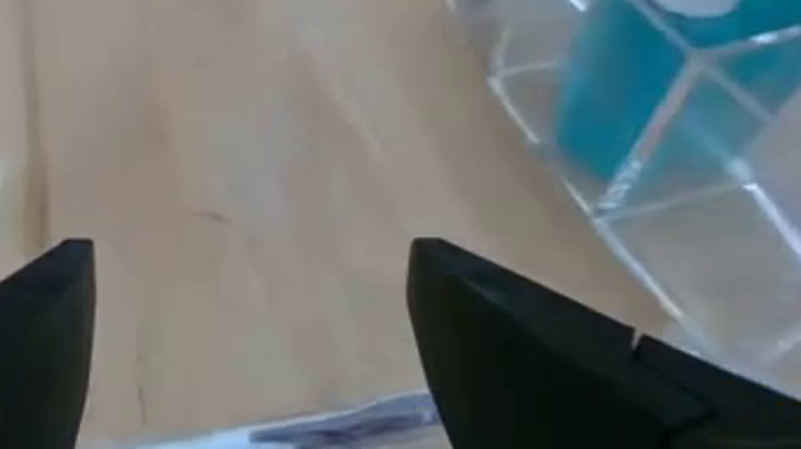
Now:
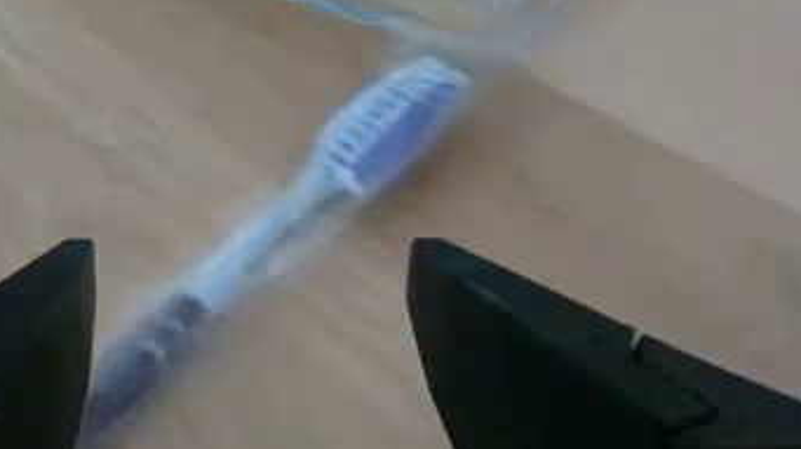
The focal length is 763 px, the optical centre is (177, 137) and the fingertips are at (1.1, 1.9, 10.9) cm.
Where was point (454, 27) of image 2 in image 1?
[716, 339]
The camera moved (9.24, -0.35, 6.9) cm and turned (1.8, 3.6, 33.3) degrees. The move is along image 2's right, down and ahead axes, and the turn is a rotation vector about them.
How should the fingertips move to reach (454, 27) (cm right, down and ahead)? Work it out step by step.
In image 1: (716, 339)
Lens distortion: small
Corrected for the turn = (716, 339) rotated by (-1.8, -3.6, -33.3) degrees = (678, 50)
Disparity in x = 678 − 454 = 224 px
Pixels from centre = 678 − 177 = 501 px
Depth = (focal length × move right − pixels from centre × move ahead) ÷ disparity = (763 × 9.24 − 501 × 6.9) ÷ 224 = (7050.12 − 3456.9) ÷ 224 = 3593.22 ÷ 224 = 16.0 cm
Right of the camera = (x − centre x) × depth ÷ focal length = (454 − 177) × 16.0 ÷ 763 = 5.8 cm
Down from the camera = (y − centre y) × depth ÷ focal length = (27 − 137) × 16.0 ÷ 763 = -2.3 cm
Offset = (right, down, depth) − fingertips = (5.8, -2.3, 16.0) − (1.1, 1.9, 10.9) = (4.7, -4.2, 5.1) cm
Is that point where the fingertips would close? no
